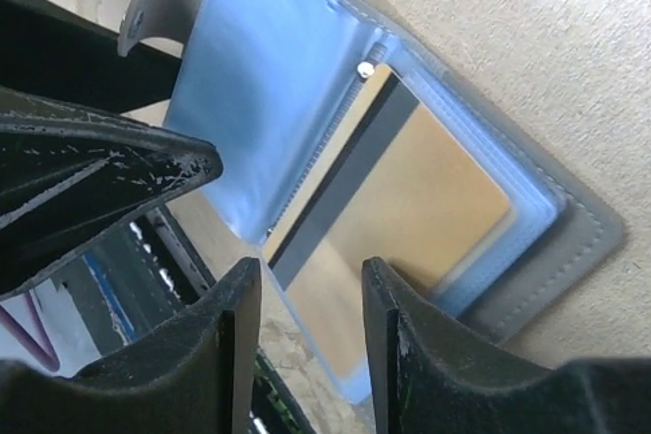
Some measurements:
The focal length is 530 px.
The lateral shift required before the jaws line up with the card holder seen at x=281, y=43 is 1 centimetre left.
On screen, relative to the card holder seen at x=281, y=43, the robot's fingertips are lower.
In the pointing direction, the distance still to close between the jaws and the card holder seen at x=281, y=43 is 6 centimetres.
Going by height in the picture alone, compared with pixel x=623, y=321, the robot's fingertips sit higher.
